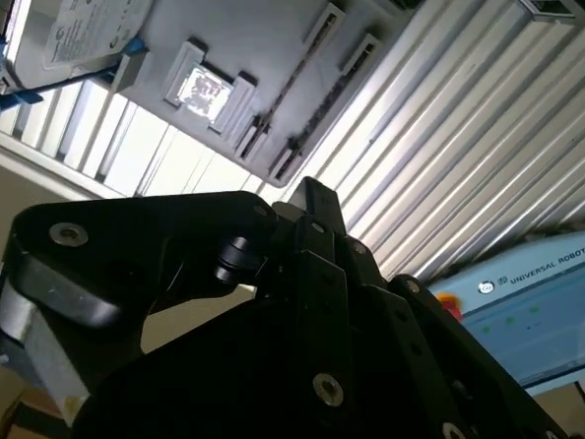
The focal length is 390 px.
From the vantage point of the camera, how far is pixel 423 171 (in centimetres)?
37.3

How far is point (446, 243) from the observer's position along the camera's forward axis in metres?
0.41

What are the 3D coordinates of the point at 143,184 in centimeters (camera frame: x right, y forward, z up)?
(-14.8, 38.7, 3.5)

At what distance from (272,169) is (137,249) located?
274 millimetres

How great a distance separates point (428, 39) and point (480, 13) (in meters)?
0.04

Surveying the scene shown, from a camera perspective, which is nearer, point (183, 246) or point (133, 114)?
point (183, 246)

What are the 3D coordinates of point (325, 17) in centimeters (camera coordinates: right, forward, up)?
(2.5, 28.5, 15.0)

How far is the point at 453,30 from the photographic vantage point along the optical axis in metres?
0.31

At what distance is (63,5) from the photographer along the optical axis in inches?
7.78

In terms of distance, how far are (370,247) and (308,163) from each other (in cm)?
11.8

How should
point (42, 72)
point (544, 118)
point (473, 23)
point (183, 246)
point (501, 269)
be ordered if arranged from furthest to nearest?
point (501, 269), point (544, 118), point (473, 23), point (42, 72), point (183, 246)

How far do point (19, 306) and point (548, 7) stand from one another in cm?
36.0

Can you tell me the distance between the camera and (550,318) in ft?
1.39

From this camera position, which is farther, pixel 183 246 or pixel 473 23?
pixel 473 23

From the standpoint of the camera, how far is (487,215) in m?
0.40

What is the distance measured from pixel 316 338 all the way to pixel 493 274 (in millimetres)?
381

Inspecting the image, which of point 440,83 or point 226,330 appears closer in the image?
point 226,330

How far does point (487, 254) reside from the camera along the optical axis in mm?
421

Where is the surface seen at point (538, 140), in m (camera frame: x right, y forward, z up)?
(0.229, 0.354, 0.074)

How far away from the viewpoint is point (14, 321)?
71 mm

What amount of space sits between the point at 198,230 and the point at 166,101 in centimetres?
27.1

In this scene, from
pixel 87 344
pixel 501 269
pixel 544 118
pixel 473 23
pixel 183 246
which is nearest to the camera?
pixel 87 344

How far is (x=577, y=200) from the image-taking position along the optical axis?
385 mm
